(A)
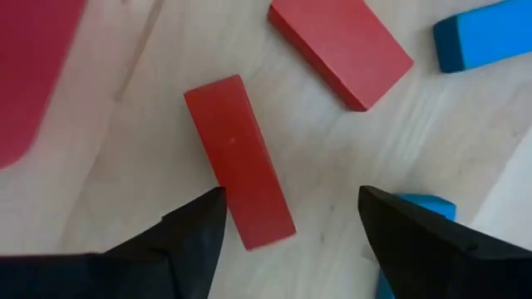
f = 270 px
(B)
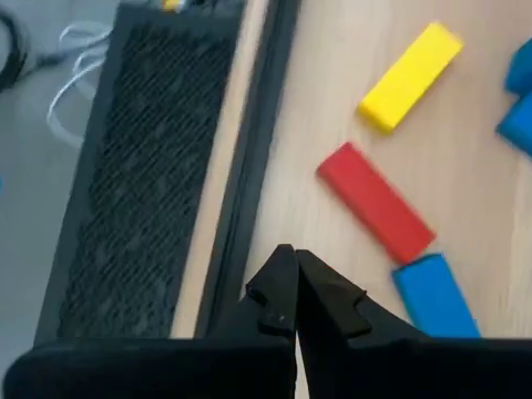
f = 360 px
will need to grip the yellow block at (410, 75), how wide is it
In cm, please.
2.6 cm
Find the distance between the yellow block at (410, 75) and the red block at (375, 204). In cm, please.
8.4 cm
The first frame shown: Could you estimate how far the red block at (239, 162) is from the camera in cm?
11.2 cm
